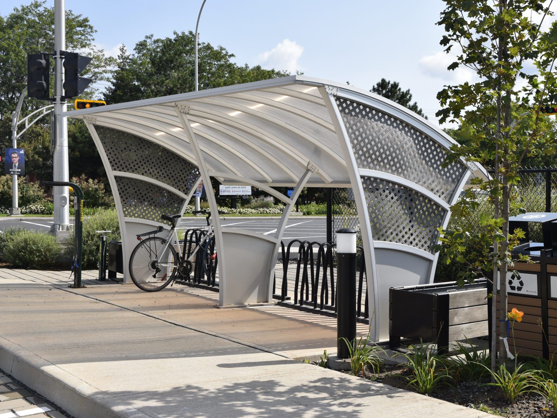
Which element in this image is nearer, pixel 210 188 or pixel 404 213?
pixel 404 213

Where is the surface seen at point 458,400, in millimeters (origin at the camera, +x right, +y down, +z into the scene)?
(1239, 1312, 4189)

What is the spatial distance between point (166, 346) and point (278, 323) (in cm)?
166

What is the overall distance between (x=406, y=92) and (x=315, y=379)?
105ft

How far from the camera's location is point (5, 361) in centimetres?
540

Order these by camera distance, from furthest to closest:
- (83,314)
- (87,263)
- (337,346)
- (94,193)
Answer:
(94,193) > (87,263) > (83,314) > (337,346)

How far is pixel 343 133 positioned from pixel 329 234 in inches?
174

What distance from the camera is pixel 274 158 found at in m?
8.48

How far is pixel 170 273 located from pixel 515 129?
637cm

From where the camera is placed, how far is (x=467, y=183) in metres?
6.98

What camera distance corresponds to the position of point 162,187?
9935 millimetres

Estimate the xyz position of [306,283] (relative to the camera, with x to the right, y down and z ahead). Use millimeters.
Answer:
(371, 998, 8230)

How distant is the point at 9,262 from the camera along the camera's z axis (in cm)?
1232

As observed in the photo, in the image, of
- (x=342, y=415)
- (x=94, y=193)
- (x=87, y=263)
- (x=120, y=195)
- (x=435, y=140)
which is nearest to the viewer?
(x=342, y=415)

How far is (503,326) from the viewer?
14.8ft

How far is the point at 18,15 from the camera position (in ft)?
182

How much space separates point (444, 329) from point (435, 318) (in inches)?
5.3

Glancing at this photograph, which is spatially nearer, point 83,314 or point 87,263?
point 83,314

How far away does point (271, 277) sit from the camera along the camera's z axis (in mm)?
8393

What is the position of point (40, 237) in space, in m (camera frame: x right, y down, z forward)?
(-4.71, 0.56, 12.18)

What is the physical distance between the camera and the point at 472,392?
4324 mm

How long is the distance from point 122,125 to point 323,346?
16.3ft

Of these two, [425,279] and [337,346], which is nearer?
[337,346]
